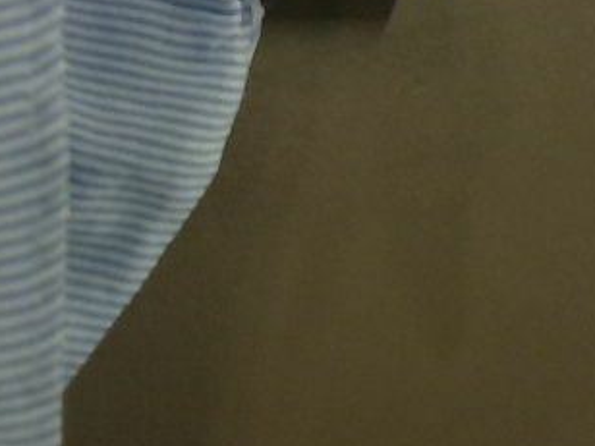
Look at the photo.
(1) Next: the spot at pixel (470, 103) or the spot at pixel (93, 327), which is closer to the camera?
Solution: spot at pixel (93, 327)
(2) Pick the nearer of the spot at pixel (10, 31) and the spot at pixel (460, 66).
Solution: spot at pixel (10, 31)
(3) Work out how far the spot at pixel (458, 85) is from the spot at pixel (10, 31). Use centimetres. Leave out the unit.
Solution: 9.9
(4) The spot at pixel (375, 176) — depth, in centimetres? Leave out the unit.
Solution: 19.4
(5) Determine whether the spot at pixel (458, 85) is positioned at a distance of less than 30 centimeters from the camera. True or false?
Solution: True.
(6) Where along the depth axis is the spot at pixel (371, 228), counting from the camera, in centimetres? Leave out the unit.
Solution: 19.5
